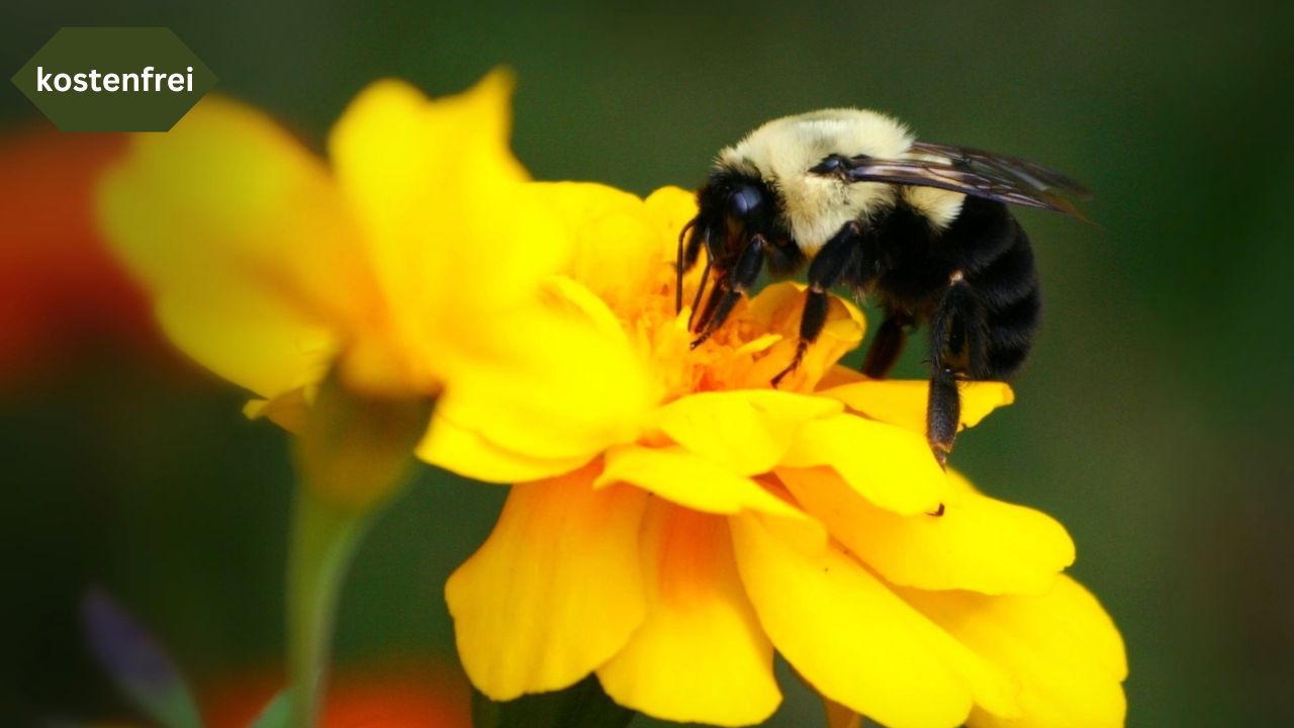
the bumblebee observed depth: 0.109m.
